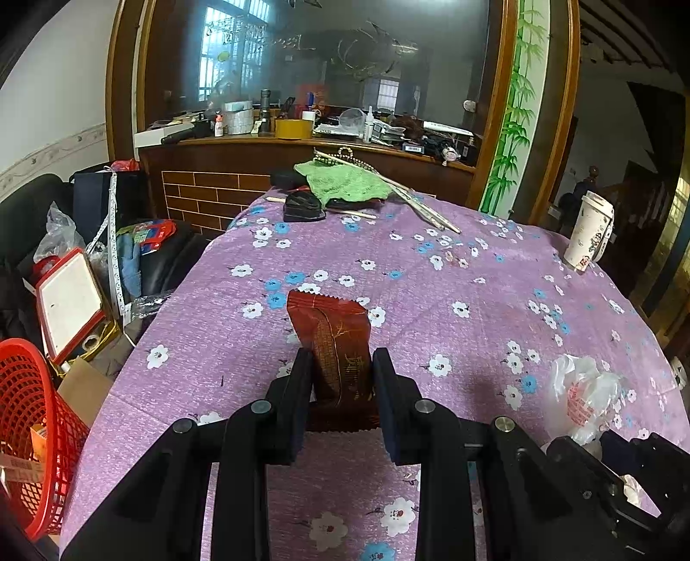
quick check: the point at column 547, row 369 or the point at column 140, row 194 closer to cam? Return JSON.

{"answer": "point at column 547, row 369"}

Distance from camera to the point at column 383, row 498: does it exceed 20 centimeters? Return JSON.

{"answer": false}

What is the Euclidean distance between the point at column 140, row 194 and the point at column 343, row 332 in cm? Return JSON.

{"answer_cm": 112.4}

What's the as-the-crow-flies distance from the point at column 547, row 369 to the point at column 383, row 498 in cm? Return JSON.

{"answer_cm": 22.9}

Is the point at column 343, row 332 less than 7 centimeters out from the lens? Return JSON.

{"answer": false}

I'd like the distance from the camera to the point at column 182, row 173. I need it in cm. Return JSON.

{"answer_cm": 75.6}

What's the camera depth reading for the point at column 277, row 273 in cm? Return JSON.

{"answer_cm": 29.5}

